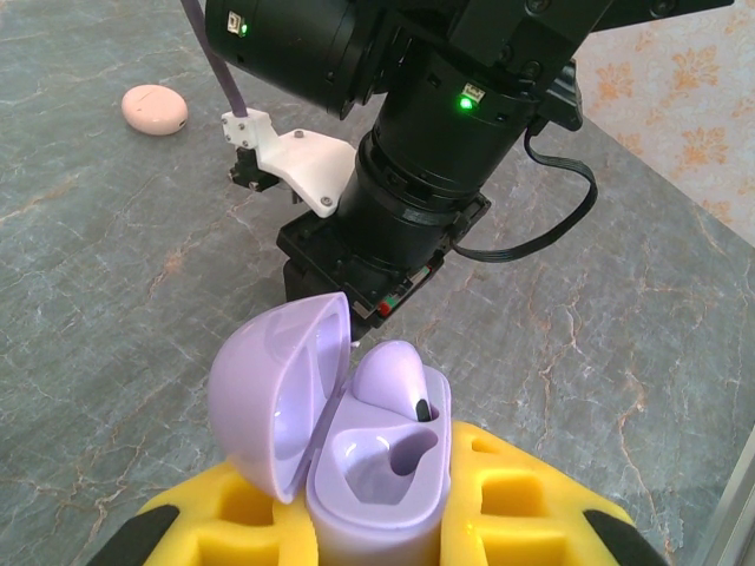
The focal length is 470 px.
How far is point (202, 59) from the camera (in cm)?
45.9
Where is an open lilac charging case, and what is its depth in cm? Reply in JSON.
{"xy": [380, 465], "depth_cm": 7.2}
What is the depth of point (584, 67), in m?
0.65
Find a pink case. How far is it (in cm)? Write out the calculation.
Position in the image: (155, 110)
Endpoints: (122, 110), (186, 110)
Apparent span = 186 - 122 = 64 px
Actual span ≈ 4.9 cm
Distance = focal length * actual span / apparent span = 470 * 4.9 / 64 = 36.0 cm
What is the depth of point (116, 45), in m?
0.44
